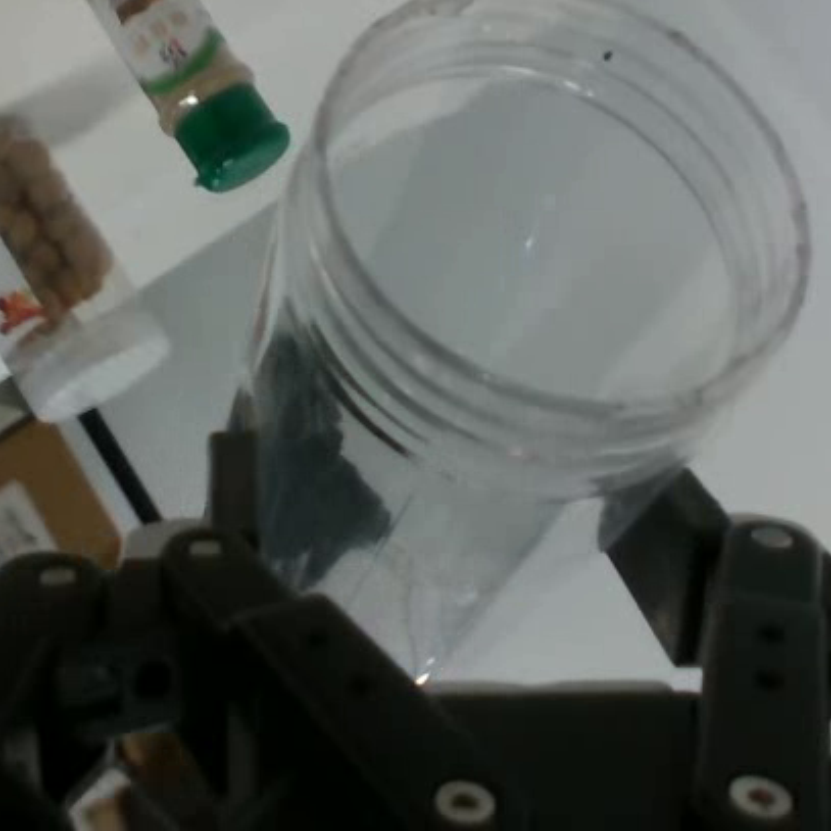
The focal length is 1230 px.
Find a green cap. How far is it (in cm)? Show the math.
Position in the image: (233, 137)
Endpoints: (192, 160), (272, 115)
Span in pixels = √((272 - 192)² + (160 - 115)²) = 92 px
True span ≈ 3.1 cm
Distance from the camera = focal length × true span / span in pixels = 1230 × 3.1 / 92 = 41.4 cm
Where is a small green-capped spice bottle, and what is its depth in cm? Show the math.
Position in the image: (166, 35)
Endpoints: (134, 74), (212, 22)
Span in pixels = √((212 - 134)² + (74 - 22)²) = 94 px
True span ≈ 3.3 cm
Distance from the camera = focal length × true span / span in pixels = 1230 × 3.3 / 94 = 43.2 cm
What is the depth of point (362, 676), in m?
0.107
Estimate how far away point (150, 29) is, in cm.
42.7
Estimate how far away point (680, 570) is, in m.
0.160
